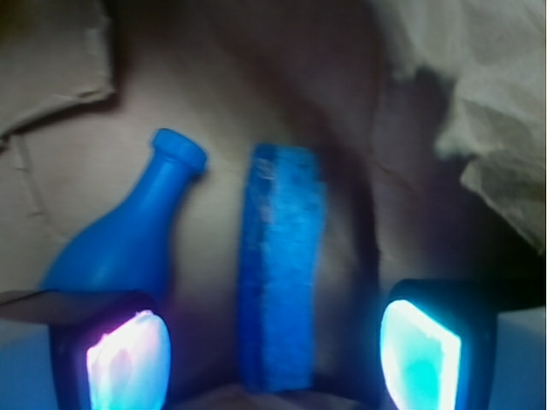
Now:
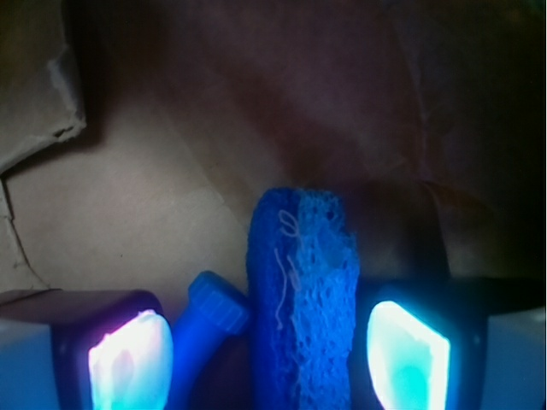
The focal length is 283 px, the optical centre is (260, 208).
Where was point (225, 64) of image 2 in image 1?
[233, 45]
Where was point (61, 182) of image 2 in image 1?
[80, 140]
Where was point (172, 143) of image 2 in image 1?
[182, 112]
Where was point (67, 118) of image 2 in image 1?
[90, 82]
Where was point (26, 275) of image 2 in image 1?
[41, 225]
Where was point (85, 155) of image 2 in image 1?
[103, 117]
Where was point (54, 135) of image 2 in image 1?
[78, 96]
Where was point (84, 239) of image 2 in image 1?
[99, 193]
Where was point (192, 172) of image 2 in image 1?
[200, 138]
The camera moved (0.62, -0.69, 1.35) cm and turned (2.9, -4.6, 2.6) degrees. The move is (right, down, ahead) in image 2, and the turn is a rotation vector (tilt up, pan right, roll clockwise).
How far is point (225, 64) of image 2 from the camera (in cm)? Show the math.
Match in image 1: (233, 45)
Lens distortion: small
Corrected for the turn = (233, 45) rotated by (-2.9, 4.6, -2.6) degrees = (249, 65)
Parallax in x = 249 − 225 = 24 px
Pixels from centre = 249 − 260 = -11 px
Depth = (focal length × move right − pixels from centre × move ahead) ÷ parallax = (283 × 0.62 − (-11) × 1.35) ÷ 24 = (175.46 − (-14.85)) ÷ 24 = 190.31 ÷ 24 = 7.9 cm
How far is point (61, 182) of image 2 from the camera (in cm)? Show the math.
Match in image 1: (80, 140)
Lens distortion: too large to triangulate
Depth by eye ≈ 7.8 cm
